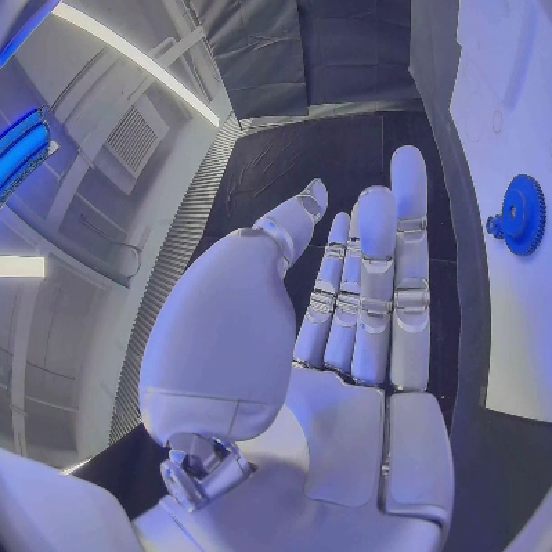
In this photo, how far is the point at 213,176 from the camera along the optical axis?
4.160 feet

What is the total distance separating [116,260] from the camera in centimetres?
136.8

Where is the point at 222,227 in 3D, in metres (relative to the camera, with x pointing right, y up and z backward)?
(-0.307, 0.217, -1.033)

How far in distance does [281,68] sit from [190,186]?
0.975 metres

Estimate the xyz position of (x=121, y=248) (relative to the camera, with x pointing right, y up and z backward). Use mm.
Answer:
(-1449, 179, -1420)

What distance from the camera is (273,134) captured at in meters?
1.157

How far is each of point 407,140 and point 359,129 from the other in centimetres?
28.0

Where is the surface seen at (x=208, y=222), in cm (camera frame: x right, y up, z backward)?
(-42.1, 26.3, -110.6)

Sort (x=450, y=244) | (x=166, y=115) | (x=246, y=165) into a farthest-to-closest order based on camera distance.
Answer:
(x=166, y=115)
(x=246, y=165)
(x=450, y=244)

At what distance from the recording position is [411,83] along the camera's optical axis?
0.679 meters

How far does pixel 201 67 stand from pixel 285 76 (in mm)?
1875

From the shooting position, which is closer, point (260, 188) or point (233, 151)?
point (260, 188)

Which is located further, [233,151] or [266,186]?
[233,151]

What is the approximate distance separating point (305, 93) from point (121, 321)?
182.2cm

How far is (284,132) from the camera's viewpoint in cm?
112.2

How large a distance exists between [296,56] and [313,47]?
0.339 feet

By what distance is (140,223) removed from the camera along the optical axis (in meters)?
1.401

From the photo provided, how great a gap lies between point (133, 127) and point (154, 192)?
21.47 inches

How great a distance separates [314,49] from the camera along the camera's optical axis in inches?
28.66

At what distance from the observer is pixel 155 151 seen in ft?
4.948

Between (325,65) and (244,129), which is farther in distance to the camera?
(244,129)

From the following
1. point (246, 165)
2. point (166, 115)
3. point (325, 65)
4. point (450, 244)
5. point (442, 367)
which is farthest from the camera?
point (166, 115)

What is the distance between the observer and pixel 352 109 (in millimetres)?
948
